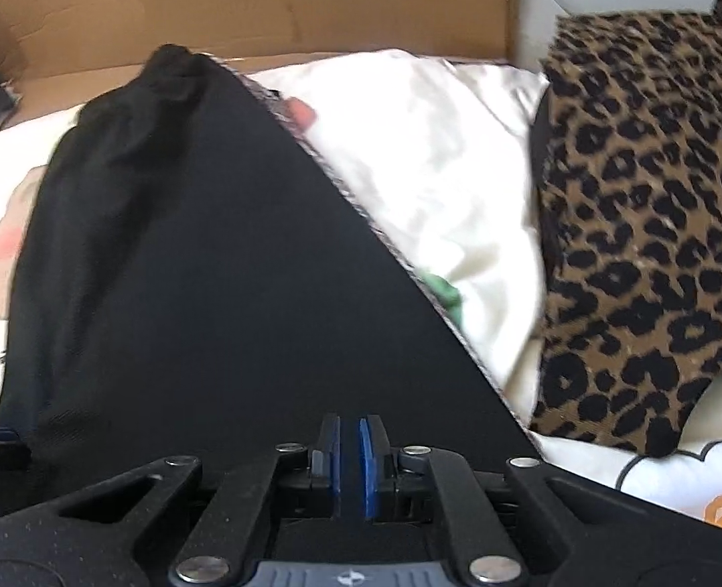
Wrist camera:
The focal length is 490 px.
Looking through the camera, the surface at column 325, row 468 is about 9 cm away.
In the real scene, the white printed bed cover at column 426, row 175 and the surface at column 291, row 354 are separated by 17 cm, point to point.
The scene depth at the white printed bed cover at column 426, row 175 is 36 cm.
